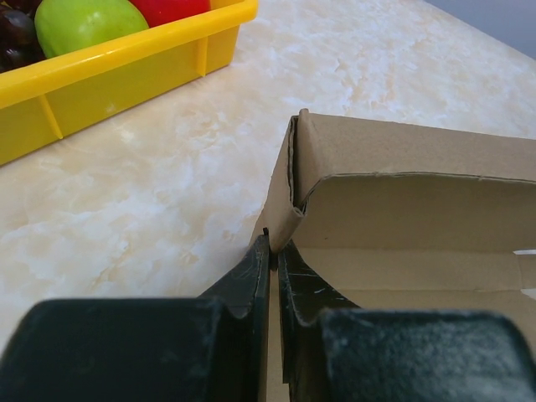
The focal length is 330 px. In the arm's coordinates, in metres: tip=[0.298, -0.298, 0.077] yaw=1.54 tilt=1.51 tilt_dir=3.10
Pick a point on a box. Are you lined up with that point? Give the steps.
Box: pixel (412, 217)
Where the gripper would land if lowered vertically: (274, 243)
Offset right in the image ≈ 0.083 m
Offset up in the image ≈ 0.033 m
Image right, in the arm's axes = (cos(yaw), sin(yaw)) = (cos(1.54), sin(1.54)) = (0.031, 1.000)
Image up, in the arm's axes = (-sin(yaw), cos(yaw)) = (-1.000, 0.031)
Move = offset right × image right + offset up × image up = 0.083 × (0.031, 1.000) + 0.033 × (-1.000, 0.031) = (-0.030, 0.084) m
New position = tip + move = (0.298, -0.298) + (-0.030, 0.084) = (0.268, -0.214) m
Distance to move = √((-0.030)² + 0.084²) = 0.089 m
Lined up (within 0.02 m)? 0.089 ≥ 0.02, so no
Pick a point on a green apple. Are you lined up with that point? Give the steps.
Green apple: pixel (69, 25)
Where the gripper would land if lowered vertically: (274, 243)
Offset right in the image ≈ -0.133 m
Offset up in the image ≈ 0.135 m
Image right, in the arm's axes = (cos(yaw), sin(yaw)) = (cos(1.54), sin(1.54)) = (0.031, 1.000)
Image up, in the arm's axes = (-sin(yaw), cos(yaw)) = (-1.000, 0.031)
Move = offset right × image right + offset up × image up = -0.133 × (0.031, 1.000) + 0.135 × (-1.000, 0.031) = (-0.139, -0.129) m
New position = tip + move = (0.298, -0.298) + (-0.139, -0.129) = (0.159, -0.427) m
Distance to move = √((-0.139)² + (-0.129)²) = 0.190 m
Lined up (within 0.02 m)? 0.190 ≥ 0.02, so no
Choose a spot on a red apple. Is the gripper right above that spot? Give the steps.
Red apple: pixel (159, 12)
Where the gripper would land if lowered vertically: (274, 243)
Offset right in the image ≈ -0.091 m
Offset up in the image ≈ 0.189 m
Image right, in the arm's axes = (cos(yaw), sin(yaw)) = (cos(1.54), sin(1.54)) = (0.031, 1.000)
Image up, in the arm's axes = (-sin(yaw), cos(yaw)) = (-1.000, 0.031)
Move = offset right × image right + offset up × image up = -0.091 × (0.031, 1.000) + 0.189 × (-1.000, 0.031) = (-0.192, -0.085) m
New position = tip + move = (0.298, -0.298) + (-0.192, -0.085) = (0.106, -0.383) m
Distance to move = √((-0.192)² + (-0.085)²) = 0.210 m
Lined up (within 0.02 m)? 0.210 ≥ 0.02, so no
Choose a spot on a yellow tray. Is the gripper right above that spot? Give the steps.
Yellow tray: pixel (60, 95)
Where the gripper would land if lowered vertically: (274, 243)
Offset right in the image ≈ -0.130 m
Offset up in the image ≈ 0.093 m
Image right, in the arm's axes = (cos(yaw), sin(yaw)) = (cos(1.54), sin(1.54)) = (0.031, 1.000)
Image up, in the arm's axes = (-sin(yaw), cos(yaw)) = (-1.000, 0.031)
Move = offset right × image right + offset up × image up = -0.130 × (0.031, 1.000) + 0.093 × (-1.000, 0.031) = (-0.097, -0.127) m
New position = tip + move = (0.298, -0.298) + (-0.097, -0.127) = (0.201, -0.425) m
Distance to move = √((-0.097)² + (-0.127)²) = 0.160 m
Lined up (within 0.02 m)? 0.160 ≥ 0.02, so no
